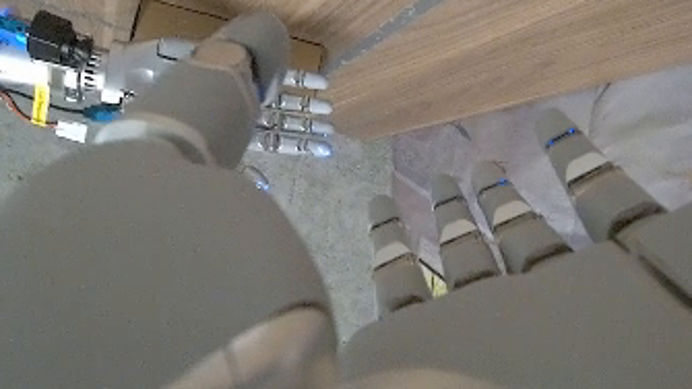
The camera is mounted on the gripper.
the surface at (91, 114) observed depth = 0.44 m.
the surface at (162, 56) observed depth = 0.45 m.
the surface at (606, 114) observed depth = 0.50 m.
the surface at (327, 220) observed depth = 1.00 m.
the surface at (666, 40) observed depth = 0.39 m.
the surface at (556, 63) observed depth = 0.48 m.
